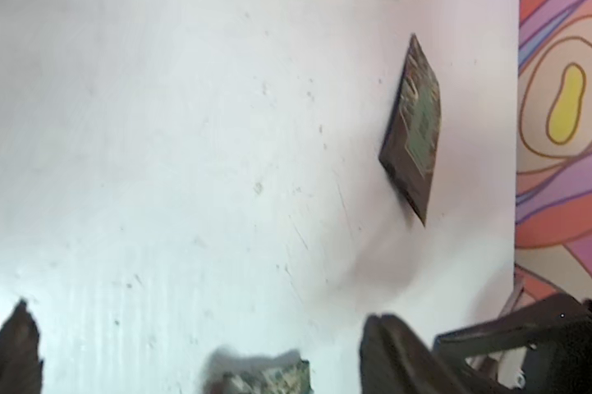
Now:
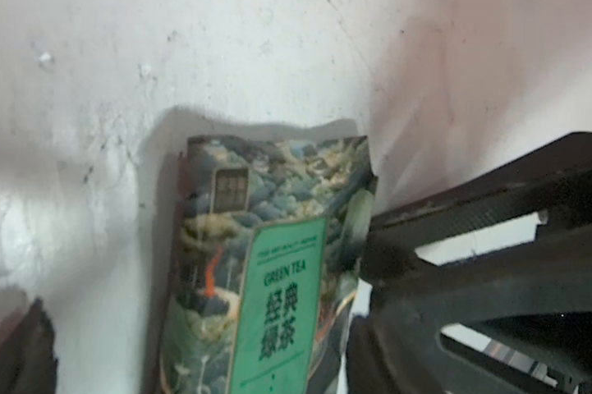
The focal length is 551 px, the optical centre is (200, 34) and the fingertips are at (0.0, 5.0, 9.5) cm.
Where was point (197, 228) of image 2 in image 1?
out of view
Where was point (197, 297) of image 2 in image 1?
out of view
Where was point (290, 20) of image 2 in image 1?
[265, 288]
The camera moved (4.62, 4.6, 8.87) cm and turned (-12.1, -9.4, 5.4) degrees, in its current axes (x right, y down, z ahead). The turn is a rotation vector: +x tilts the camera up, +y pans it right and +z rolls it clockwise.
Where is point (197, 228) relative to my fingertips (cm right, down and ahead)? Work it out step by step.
Match in image 1: out of view, so can't triangulate
Depth by eye ≈ 11.1 cm
Right of the camera ≈ -0.1 cm
Down from the camera ≈ 3.7 cm
From the fingertips = (right, down, depth) − fingertips = (-0.1, 3.7, 11.1) − (0.0, 5.0, 9.5) = (-0.1, -1.3, 1.6) cm
If I closed now, would that point be between the fingertips? no
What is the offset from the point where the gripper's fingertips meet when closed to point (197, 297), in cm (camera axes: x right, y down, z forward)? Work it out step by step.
Match in image 1: out of view, so can't triangulate
Depth by eye ≈ 11.2 cm
Right of the camera ≈ -0.1 cm
Down from the camera ≈ 5.0 cm
From the fingertips = (right, down, depth) − fingertips = (-0.1, 5.0, 11.2) − (0.0, 5.0, 9.5) = (-0.1, 0.0, 1.7) cm
If I closed now, would that point be between the fingertips? no
